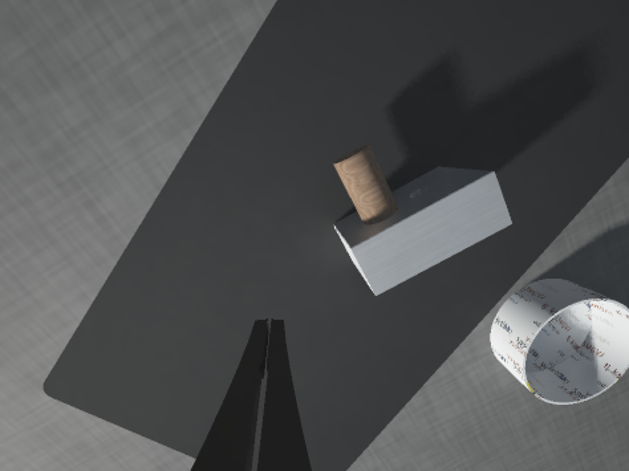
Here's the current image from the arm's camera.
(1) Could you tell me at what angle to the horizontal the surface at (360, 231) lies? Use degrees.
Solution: 90
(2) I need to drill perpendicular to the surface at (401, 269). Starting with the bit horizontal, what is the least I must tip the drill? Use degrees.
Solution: 90
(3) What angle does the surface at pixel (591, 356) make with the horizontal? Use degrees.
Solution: 89
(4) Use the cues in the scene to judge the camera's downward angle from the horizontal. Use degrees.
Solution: 74
